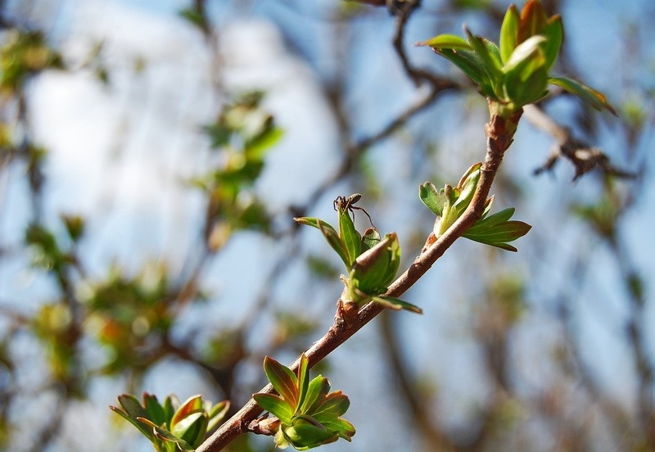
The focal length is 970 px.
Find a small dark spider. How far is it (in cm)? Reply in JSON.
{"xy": [350, 205], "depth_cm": 23.8}
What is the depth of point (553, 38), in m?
0.214
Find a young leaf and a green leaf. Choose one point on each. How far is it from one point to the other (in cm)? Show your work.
Young leaf: pixel (498, 230), depth ≈ 22.8 cm
Green leaf: pixel (583, 93), depth ≈ 21.4 cm
Difference in the image plane ≈ 3.4 cm
Depth difference = 22.8 - 21.4 = 1.4 cm
Straight-line distance = sqrt(difference in the image plane^2 + depth difference^2) = sqrt(3.4^2 + 1.4^2) = 3.7 cm
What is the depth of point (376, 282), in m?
0.220
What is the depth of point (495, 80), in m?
0.218
